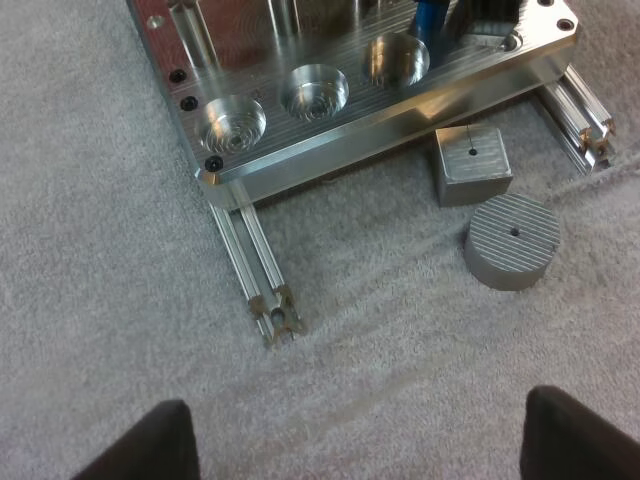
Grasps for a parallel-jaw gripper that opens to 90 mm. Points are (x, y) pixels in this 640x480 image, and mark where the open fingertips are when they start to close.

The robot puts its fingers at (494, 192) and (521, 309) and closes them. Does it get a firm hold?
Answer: No

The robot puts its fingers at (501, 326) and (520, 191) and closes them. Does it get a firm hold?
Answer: No

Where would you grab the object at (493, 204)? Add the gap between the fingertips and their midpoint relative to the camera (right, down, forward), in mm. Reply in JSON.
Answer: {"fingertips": [[449, 224], [565, 273]], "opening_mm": 71, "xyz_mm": [102, -2, 360]}

